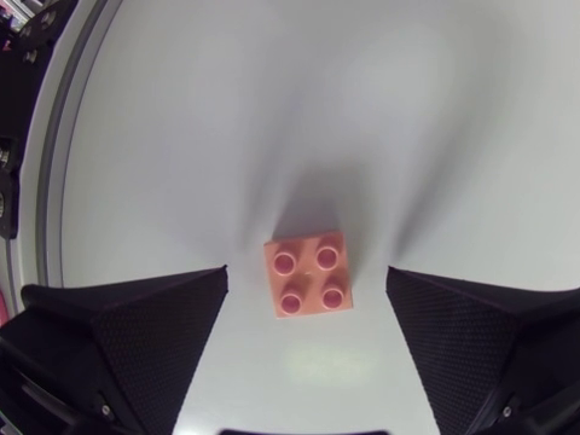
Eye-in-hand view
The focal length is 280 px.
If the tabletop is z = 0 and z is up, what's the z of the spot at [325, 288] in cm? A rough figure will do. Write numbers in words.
Two centimetres.
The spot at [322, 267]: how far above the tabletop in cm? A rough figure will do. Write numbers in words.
Two centimetres.
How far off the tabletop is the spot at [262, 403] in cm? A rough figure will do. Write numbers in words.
Zero centimetres.
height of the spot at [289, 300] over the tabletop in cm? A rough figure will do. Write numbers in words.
Two centimetres.
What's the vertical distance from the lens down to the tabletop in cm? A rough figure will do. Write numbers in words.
Twelve centimetres.
